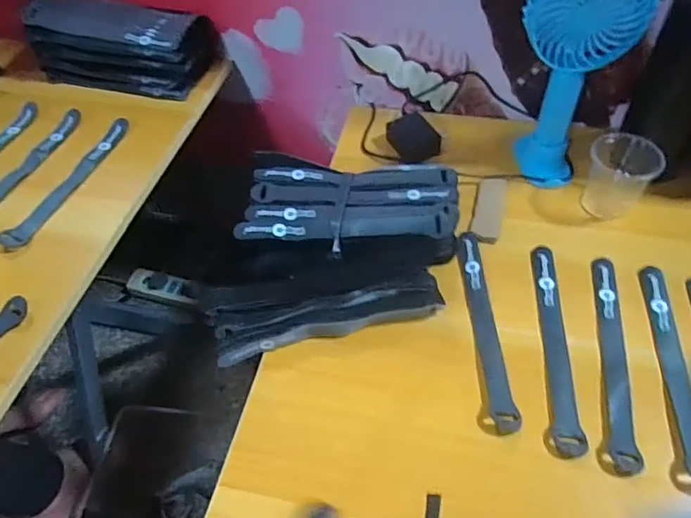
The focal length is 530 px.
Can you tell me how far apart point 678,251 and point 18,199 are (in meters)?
0.687

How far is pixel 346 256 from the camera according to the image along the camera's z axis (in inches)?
19.72

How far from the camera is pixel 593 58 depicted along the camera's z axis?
52.4 cm

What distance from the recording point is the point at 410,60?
0.696 m

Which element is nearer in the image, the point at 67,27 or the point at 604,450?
the point at 604,450

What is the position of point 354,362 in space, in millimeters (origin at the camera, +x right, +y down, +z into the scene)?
(8, 89, 455)

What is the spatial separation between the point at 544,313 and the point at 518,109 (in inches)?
12.81

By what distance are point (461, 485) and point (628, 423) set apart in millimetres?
139

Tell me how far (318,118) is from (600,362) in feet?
1.779

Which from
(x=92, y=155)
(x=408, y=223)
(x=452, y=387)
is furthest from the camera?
(x=92, y=155)

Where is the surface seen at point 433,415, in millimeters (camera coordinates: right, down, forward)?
(70, 124, 421)

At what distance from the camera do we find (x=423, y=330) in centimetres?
47.3

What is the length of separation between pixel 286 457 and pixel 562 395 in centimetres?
22.2

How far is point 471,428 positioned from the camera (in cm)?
41.0

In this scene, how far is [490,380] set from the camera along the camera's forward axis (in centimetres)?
43.3

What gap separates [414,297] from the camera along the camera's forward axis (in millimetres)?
471

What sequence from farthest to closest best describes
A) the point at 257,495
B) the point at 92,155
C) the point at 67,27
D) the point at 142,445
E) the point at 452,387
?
the point at 142,445 → the point at 67,27 → the point at 92,155 → the point at 452,387 → the point at 257,495

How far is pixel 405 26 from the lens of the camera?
67.6 cm

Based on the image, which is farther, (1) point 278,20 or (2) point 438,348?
(1) point 278,20

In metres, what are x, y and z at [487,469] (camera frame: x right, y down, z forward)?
(0.104, 0.153, 0.386)

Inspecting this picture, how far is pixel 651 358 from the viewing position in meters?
0.442

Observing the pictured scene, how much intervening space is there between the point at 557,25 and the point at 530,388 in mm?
339

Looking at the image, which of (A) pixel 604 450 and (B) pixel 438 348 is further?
(B) pixel 438 348
